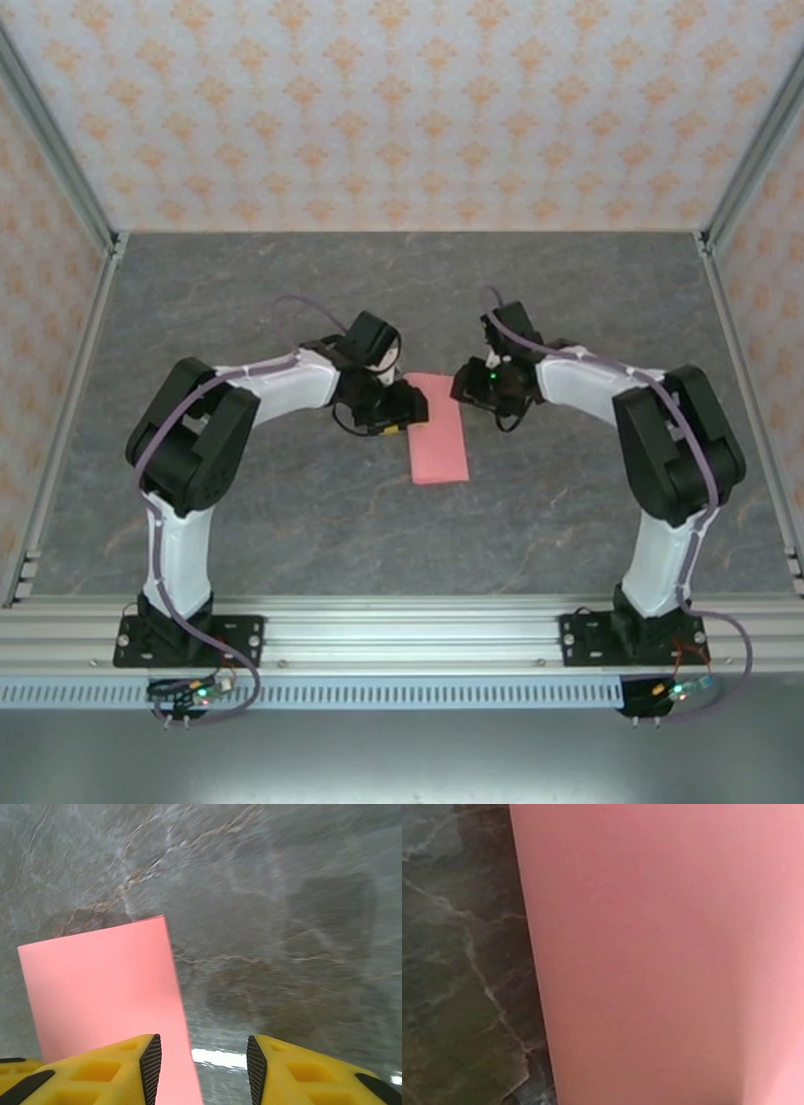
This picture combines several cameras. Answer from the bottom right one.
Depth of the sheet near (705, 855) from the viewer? About 0.082m
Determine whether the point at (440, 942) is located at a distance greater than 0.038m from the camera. Yes
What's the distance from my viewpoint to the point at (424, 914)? About 0.075m
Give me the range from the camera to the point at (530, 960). About 0.085m
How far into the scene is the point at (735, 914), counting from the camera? About 0.090m
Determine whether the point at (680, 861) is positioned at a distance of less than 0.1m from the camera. Yes
